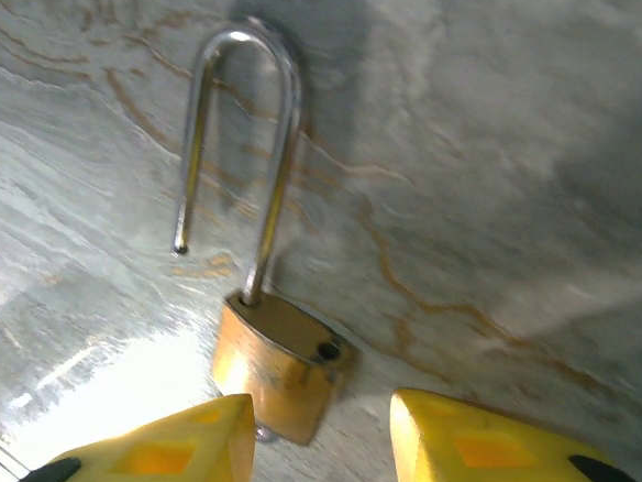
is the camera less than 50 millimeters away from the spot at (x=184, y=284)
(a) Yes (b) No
b
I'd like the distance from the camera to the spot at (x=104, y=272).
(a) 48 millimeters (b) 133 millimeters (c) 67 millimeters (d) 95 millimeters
b
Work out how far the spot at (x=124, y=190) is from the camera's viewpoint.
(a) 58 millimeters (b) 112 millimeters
b
